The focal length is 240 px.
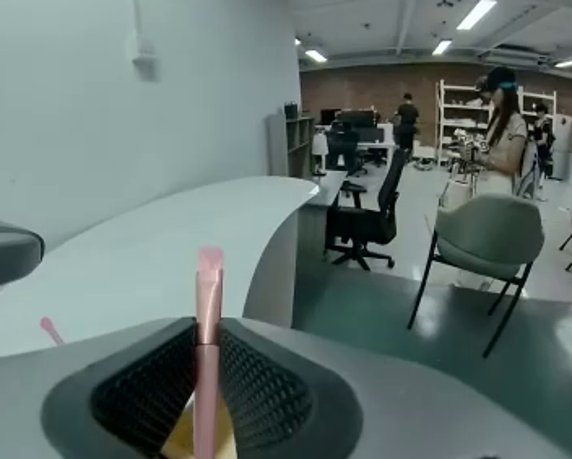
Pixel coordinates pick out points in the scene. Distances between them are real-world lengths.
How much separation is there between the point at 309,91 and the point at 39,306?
5.636 metres

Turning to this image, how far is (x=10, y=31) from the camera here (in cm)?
24.0

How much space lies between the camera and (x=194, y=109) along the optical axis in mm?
971

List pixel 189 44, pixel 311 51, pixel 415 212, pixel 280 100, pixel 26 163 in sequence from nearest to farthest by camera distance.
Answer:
1. pixel 26 163
2. pixel 189 44
3. pixel 280 100
4. pixel 415 212
5. pixel 311 51

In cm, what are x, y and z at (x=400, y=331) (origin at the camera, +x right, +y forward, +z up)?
(61.7, 130.4, -53.2)

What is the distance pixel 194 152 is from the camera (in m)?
1.031

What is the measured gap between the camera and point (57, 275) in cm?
40.3

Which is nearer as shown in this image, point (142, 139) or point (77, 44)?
point (77, 44)

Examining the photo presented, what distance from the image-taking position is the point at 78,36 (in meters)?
0.421

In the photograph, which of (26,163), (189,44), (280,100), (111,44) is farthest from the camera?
(280,100)

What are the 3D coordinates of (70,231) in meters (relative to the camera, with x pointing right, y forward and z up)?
(-0.630, 0.559, -0.027)

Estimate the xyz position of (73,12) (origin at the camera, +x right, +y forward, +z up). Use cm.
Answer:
(-57.6, 37.5, 63.9)

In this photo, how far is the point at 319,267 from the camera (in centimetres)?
182.5

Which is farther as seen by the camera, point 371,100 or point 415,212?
point 371,100

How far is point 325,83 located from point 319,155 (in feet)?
10.933

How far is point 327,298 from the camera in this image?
60.24 inches

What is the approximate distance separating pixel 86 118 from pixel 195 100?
546 mm

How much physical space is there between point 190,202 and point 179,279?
442mm

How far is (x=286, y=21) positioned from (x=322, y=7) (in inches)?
56.99

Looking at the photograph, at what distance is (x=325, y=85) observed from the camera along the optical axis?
4.788 meters

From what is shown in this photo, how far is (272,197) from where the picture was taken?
0.888 metres

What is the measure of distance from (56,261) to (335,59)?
18.387 feet

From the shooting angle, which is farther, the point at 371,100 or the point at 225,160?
the point at 371,100
